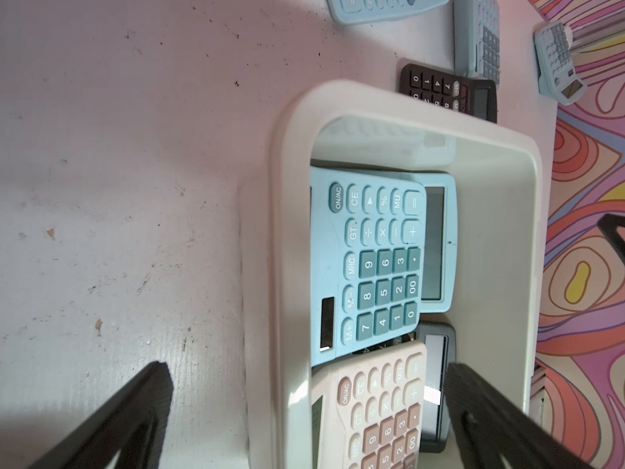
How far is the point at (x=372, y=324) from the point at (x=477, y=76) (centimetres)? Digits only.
36.1
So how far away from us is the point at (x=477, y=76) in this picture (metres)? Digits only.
0.351
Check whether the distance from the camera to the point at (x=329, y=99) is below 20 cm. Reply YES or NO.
YES.
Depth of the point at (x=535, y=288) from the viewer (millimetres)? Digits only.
195
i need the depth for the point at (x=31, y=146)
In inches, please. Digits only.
6.2
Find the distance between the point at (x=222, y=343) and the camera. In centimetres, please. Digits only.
22.4
